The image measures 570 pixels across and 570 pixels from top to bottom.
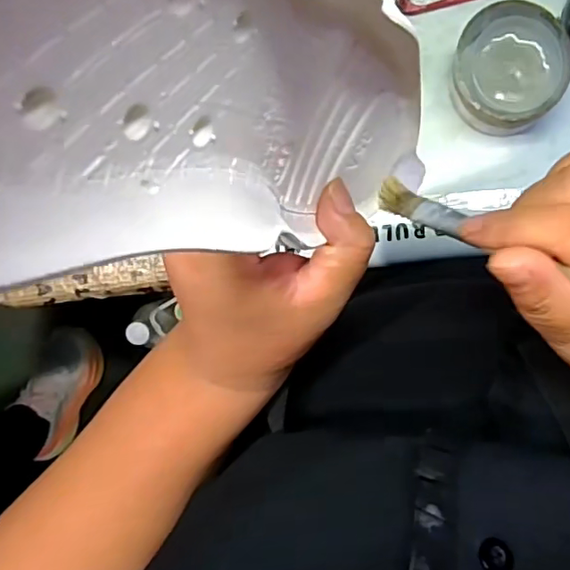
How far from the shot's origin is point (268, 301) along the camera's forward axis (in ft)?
0.75

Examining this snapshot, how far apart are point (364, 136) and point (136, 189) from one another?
0.14m

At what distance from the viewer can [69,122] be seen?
97mm

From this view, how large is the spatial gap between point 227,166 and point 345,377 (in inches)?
7.75

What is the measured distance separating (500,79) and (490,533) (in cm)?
32.5

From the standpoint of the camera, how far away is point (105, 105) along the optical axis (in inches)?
4.00

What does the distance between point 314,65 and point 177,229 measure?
0.239 ft

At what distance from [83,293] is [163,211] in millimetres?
406

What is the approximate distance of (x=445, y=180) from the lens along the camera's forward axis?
1.388 feet

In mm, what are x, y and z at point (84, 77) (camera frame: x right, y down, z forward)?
(-29, -32, 95)

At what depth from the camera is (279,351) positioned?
25.0 centimetres

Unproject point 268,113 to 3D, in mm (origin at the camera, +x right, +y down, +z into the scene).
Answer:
(-3, -45, 151)

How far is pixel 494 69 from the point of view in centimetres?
38.0

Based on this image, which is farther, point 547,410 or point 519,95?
point 519,95

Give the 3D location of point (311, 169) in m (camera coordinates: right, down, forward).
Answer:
(0.012, -0.044, 0.214)

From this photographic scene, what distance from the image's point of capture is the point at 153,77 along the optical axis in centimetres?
10.7

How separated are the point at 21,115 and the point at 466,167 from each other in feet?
1.25

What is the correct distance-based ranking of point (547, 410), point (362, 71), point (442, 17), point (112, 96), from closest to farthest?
point (112, 96) < point (362, 71) < point (547, 410) < point (442, 17)

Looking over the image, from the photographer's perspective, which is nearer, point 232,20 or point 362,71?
point 232,20

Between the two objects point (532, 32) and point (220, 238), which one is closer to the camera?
point (220, 238)

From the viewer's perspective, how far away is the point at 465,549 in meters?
0.17

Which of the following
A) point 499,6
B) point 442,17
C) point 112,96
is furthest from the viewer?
point 442,17

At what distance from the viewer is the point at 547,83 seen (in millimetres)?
367
